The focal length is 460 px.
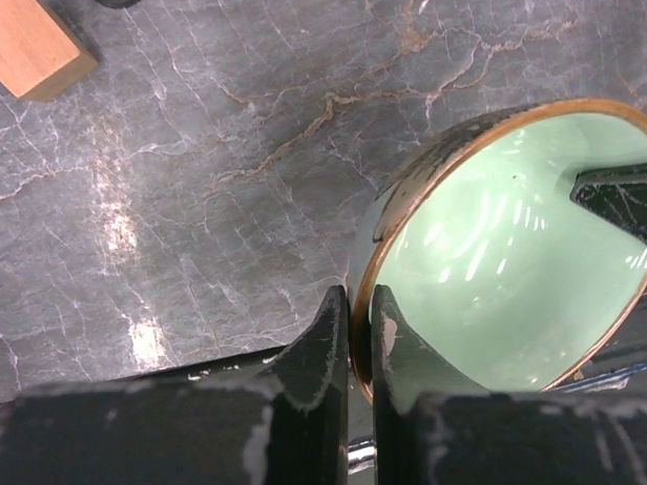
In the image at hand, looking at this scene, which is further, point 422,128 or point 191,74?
point 422,128

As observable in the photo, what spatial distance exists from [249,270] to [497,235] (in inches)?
4.25

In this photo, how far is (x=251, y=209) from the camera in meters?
0.202

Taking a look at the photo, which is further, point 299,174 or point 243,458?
point 299,174

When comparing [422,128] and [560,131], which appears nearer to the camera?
[560,131]

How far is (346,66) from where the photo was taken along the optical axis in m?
0.198

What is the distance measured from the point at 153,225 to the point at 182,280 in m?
0.027

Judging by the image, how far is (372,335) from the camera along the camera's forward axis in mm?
100

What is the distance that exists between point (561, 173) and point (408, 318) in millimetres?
77

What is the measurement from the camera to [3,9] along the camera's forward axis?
147 millimetres

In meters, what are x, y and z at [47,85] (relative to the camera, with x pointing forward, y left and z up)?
(0.161, 0.092, 0.053)

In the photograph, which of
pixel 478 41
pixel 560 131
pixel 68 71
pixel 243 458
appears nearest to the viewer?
pixel 243 458

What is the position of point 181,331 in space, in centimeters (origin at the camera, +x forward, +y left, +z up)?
(20.7, 6.2, -3.9)

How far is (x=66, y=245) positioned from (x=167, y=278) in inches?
1.56

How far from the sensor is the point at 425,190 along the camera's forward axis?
0.359 ft

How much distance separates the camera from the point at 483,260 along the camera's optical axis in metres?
0.175

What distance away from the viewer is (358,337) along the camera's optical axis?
10.0cm

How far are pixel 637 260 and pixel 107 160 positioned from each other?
0.674 ft

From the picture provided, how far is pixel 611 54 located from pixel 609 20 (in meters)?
0.017

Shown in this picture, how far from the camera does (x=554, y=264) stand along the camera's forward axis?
0.172 m

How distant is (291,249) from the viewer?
0.689 feet

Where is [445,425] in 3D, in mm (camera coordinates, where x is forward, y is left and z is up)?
(31, -9, -13)

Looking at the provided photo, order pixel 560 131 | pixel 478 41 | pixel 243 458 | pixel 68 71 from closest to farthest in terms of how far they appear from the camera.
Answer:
pixel 243 458 → pixel 560 131 → pixel 68 71 → pixel 478 41
